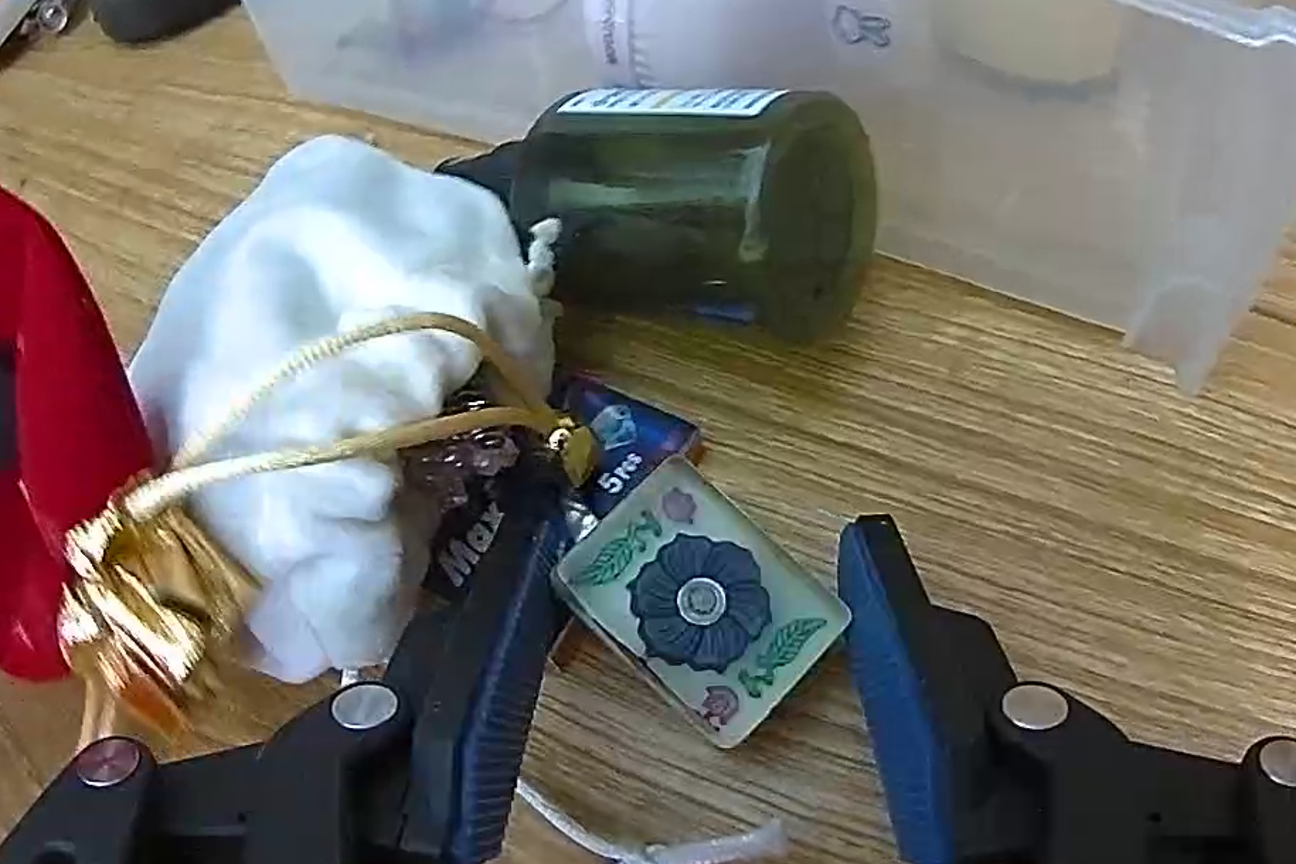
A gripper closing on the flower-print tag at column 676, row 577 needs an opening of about 24mm.
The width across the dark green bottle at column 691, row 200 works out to 36mm.
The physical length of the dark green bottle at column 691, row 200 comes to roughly 63mm.
